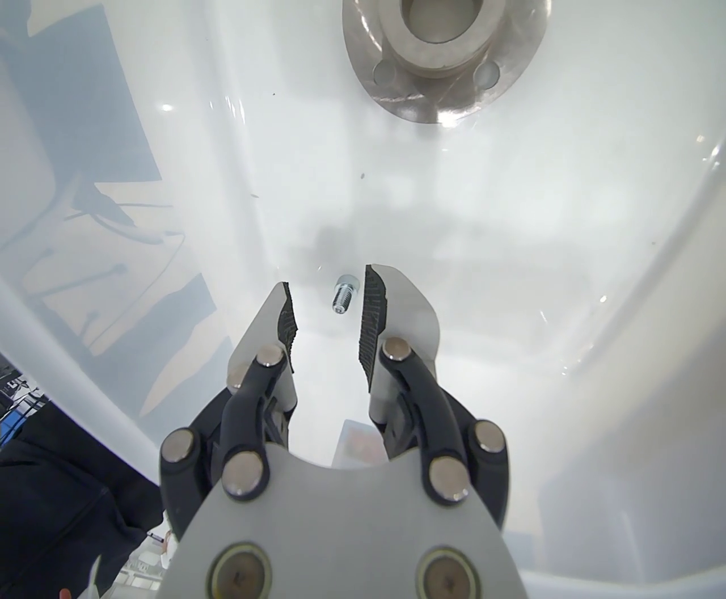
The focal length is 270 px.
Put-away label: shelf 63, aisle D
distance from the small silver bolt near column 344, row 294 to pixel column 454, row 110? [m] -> approximately 0.090m
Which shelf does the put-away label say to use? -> The label says to use shelf 63.
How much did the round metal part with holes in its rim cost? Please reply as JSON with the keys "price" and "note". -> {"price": null, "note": "The photo can't show what the part cost."}
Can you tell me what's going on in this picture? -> A two-fingered gripper reaches into a pale, shiny bin that holds a small silver bolt and a round metal flange with holes.
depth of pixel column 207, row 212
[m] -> approximately 0.143m
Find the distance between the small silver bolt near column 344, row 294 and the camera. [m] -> approximately 0.141m
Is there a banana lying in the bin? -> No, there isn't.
